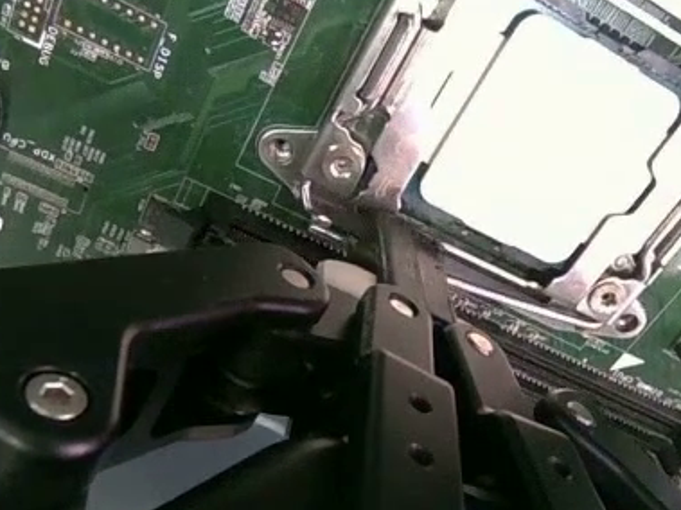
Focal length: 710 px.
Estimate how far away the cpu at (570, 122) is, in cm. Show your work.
Physical size ≈ 4.3 cm
Edge pixels: (497, 239), (614, 54)
Size in the image = √((614 − 497)² + (239 − 54)²) = 219 px
Depth = focal length × physical size / size in the image = 710 × 4.3 / 219 = 13.9 cm
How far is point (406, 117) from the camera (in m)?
0.143
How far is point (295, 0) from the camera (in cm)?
13.8
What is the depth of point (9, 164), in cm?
15.5
